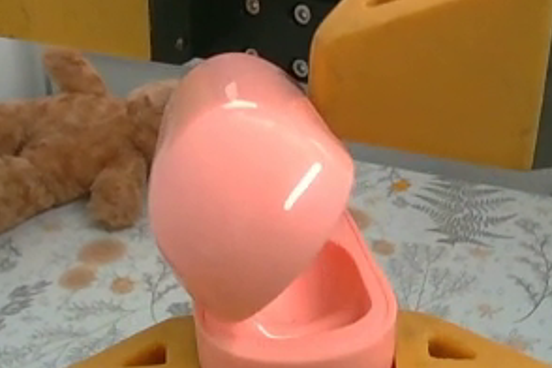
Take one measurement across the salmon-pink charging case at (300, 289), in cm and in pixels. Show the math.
Physical span ≈ 2.1 cm
Edge pixels: (193, 315), (380, 271)
Span in the image = √((380 - 193)² + (315 - 271)²) = 192 px
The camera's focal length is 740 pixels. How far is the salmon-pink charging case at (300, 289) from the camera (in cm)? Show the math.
Distance from the camera = focal length · physical span / span in the image = 740 · 2.1 / 192 = 8.1 cm
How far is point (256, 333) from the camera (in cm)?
7.6
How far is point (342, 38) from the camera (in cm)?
10.1
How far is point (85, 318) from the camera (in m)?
0.54
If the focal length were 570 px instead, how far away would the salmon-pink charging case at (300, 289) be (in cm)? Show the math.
Distance from the camera = focal length · physical span / span in the image = 570 · 2.1 / 192 = 6.2 cm
